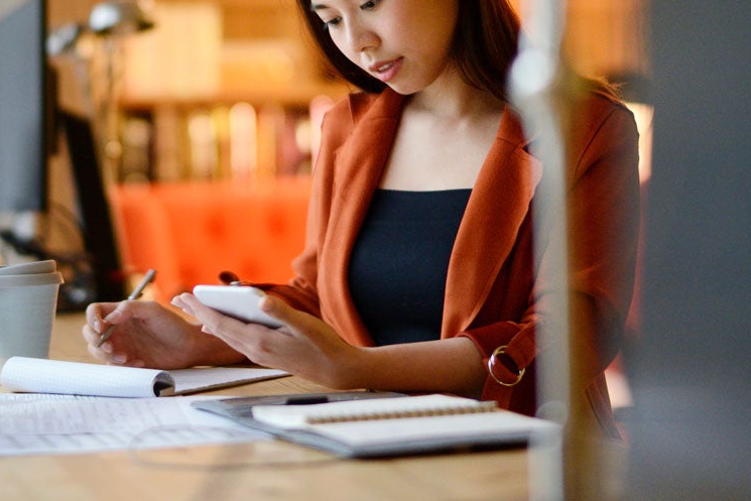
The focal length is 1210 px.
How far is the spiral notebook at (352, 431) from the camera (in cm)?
90.4
